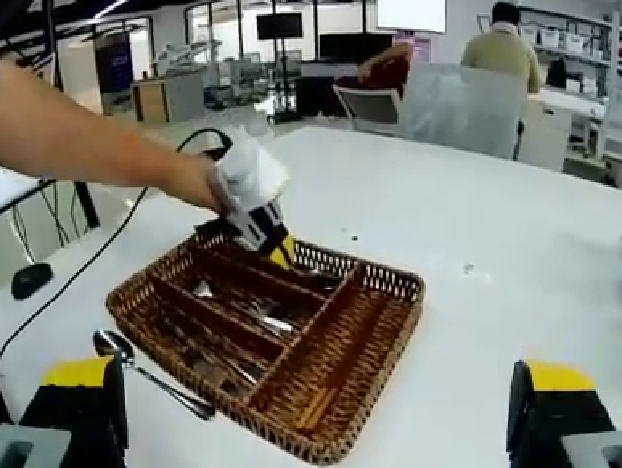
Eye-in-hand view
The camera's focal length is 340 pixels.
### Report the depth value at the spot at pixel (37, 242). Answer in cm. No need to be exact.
The spot at pixel (37, 242) sits about 208 centimetres away.

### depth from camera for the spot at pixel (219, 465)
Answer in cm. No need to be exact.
26 centimetres, roughly.

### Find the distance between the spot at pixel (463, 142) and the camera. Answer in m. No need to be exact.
1.04 metres from the camera.

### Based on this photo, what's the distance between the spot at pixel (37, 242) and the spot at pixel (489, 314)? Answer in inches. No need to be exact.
Roughly 117 inches.

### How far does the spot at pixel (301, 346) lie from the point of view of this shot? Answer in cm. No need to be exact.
Depth: 36 centimetres.

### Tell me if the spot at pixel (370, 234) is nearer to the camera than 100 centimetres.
yes

